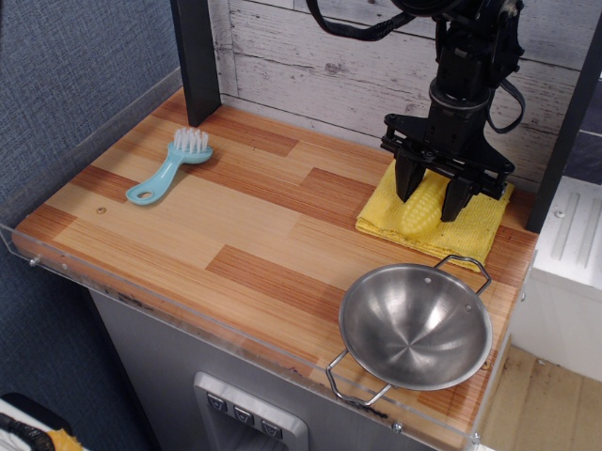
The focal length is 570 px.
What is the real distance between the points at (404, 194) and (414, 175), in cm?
1.8
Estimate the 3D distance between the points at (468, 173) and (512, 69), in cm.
7.7
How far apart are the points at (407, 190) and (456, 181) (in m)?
0.049
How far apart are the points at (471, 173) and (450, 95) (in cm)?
6.5
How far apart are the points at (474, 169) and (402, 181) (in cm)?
6.0
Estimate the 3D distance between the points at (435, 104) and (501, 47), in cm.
5.6
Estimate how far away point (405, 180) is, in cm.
45.0
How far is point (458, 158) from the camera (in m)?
0.408
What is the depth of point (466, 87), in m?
0.368
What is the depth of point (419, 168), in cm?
45.7
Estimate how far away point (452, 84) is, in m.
0.373
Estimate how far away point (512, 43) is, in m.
0.352
